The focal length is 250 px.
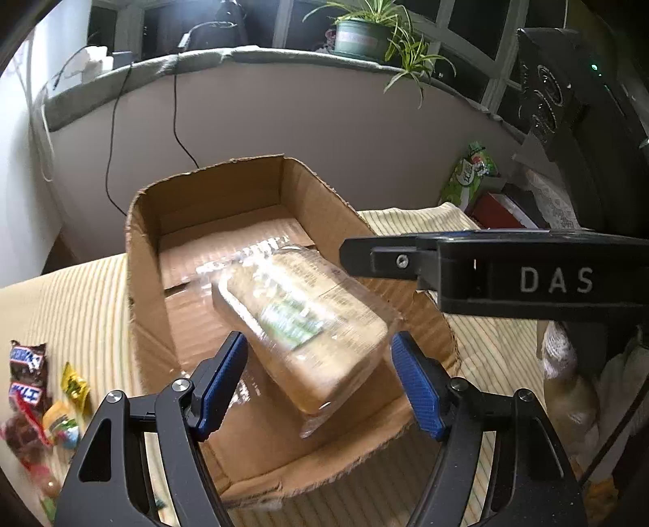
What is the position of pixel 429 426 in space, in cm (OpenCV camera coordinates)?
(3.5, 5.1, 6.4)

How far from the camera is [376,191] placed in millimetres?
691

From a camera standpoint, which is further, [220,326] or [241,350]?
[220,326]

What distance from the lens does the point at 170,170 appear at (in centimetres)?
42.5

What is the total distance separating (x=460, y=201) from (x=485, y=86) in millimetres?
1433

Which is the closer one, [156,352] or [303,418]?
[156,352]

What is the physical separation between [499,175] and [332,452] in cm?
94.0

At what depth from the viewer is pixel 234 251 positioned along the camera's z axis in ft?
0.75

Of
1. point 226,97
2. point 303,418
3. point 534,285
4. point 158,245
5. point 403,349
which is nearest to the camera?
point 534,285

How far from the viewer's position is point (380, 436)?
10.1 cm

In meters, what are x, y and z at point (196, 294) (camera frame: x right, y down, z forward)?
(-0.104, 0.021, 0.191)

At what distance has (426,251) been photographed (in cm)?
8.0

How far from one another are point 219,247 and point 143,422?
192mm

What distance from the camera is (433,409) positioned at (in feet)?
0.21

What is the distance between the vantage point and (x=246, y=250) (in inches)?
9.09

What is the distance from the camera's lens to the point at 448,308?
2.38 inches

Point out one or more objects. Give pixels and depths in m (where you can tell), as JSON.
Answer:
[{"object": "green snack bag", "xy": [470, 174], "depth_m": 0.653}, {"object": "striped cloth", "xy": [81, 307]}, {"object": "open cardboard box", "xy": [146, 259], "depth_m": 0.171}, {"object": "yellow-wrapped candy", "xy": [75, 386]}, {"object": "potted plant", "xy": [360, 36]}]

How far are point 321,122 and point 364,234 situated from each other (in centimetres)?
41.1
